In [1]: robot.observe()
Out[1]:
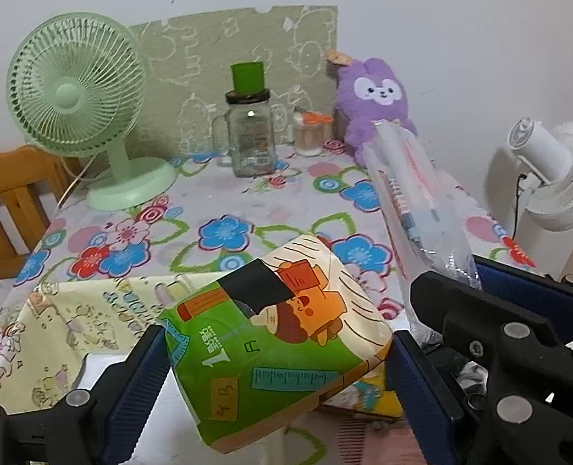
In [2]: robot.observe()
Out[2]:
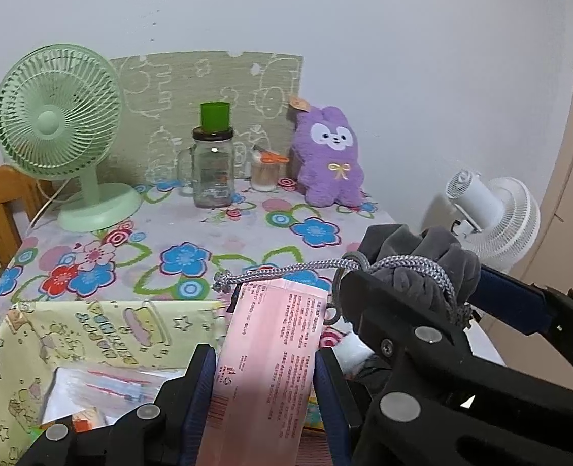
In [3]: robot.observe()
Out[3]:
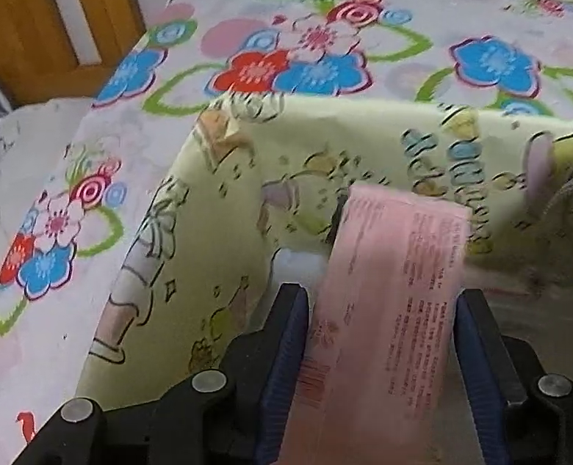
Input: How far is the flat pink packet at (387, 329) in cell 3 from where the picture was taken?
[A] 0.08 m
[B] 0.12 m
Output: B
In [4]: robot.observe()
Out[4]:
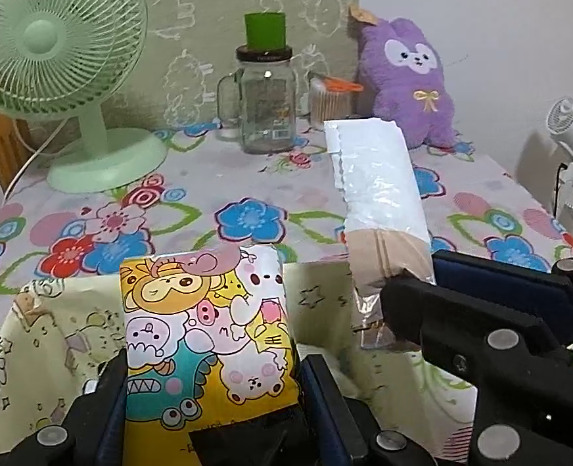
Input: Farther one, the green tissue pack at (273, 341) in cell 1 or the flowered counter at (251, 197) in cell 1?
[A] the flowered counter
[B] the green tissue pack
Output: A
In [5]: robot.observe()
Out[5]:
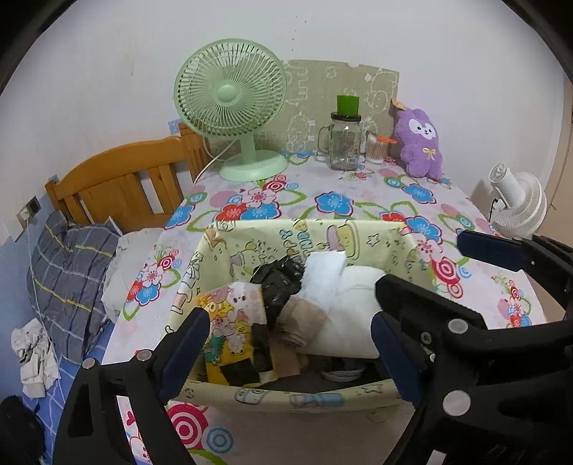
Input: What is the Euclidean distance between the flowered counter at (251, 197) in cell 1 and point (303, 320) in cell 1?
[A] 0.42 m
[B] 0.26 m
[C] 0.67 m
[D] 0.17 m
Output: A
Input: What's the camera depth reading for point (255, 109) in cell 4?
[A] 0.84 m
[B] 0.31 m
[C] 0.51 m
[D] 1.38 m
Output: C
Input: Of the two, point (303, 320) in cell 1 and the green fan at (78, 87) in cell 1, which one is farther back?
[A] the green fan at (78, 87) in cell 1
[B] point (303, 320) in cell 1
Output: A
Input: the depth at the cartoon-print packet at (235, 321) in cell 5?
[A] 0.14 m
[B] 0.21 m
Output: A
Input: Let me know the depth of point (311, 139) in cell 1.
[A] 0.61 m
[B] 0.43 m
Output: A
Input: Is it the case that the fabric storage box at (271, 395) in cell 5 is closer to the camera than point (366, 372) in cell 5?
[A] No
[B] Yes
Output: B
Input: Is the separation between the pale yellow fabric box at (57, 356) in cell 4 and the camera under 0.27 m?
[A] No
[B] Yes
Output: B
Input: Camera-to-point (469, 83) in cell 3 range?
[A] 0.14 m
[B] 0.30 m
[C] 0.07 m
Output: B
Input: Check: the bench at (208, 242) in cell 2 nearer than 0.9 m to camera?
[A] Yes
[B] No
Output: A
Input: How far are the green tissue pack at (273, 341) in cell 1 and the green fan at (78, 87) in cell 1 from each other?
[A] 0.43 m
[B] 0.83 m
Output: A
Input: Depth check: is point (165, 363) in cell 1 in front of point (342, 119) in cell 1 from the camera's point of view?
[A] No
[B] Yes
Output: B
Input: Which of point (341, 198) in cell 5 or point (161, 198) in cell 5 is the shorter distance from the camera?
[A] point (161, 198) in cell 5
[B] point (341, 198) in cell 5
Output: B
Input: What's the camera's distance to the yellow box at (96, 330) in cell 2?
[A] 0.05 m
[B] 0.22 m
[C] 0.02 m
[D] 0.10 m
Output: B
